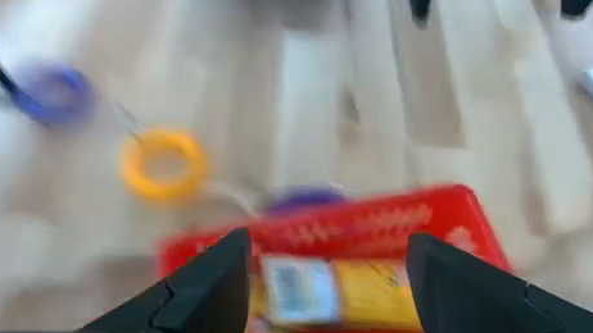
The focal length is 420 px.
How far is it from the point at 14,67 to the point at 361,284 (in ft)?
0.97

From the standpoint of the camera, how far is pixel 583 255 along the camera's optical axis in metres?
0.25

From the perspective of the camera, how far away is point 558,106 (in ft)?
1.03

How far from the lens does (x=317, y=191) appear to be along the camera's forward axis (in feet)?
0.86

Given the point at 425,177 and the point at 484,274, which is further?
the point at 425,177

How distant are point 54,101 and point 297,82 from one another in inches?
6.79

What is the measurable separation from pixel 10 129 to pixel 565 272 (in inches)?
14.43

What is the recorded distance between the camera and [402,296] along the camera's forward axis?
207 millimetres

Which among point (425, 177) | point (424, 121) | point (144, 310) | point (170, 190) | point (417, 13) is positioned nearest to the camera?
point (144, 310)

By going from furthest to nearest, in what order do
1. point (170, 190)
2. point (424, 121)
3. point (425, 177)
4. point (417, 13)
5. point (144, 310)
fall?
point (424, 121) → point (425, 177) → point (170, 190) → point (417, 13) → point (144, 310)

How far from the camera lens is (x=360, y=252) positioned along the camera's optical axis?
0.23 m

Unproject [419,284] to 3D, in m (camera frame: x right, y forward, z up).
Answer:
(0.029, 0.097, -0.028)

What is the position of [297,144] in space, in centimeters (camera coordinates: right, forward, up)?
(0.0, 28.4, 1.5)

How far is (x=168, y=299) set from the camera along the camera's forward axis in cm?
6.8

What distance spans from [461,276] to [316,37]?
0.955ft

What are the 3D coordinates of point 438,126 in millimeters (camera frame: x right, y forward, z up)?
(101, 299, 29)

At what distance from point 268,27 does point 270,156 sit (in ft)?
0.41

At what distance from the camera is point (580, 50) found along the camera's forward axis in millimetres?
347

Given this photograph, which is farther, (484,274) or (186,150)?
(186,150)

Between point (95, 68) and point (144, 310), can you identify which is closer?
point (144, 310)

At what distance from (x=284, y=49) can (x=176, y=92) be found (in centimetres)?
9.1

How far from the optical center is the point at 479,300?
0.07m

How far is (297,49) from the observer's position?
33.2 cm
